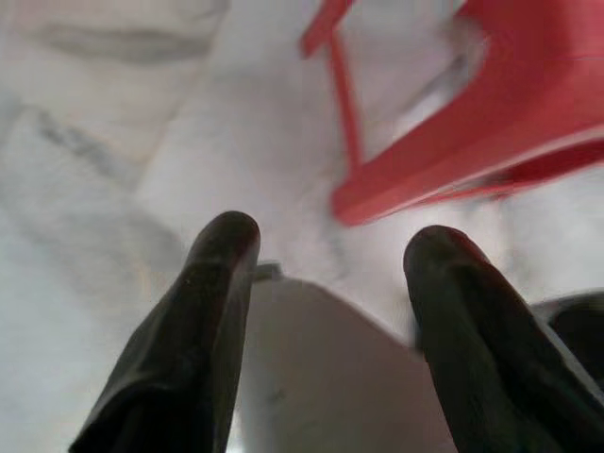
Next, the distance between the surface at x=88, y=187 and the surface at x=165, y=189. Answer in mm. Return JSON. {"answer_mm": 115}
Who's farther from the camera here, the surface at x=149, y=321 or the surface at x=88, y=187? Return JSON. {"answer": "surface at x=88, y=187"}
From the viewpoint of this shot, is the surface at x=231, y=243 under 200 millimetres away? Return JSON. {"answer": true}
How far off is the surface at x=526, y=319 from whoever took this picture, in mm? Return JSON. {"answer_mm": 65}
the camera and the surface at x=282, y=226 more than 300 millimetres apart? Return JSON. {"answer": true}
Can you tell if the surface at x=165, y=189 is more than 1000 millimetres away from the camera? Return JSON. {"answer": false}
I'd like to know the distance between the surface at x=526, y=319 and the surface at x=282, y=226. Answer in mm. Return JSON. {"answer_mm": 567}
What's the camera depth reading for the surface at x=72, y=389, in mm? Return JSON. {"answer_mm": 585}
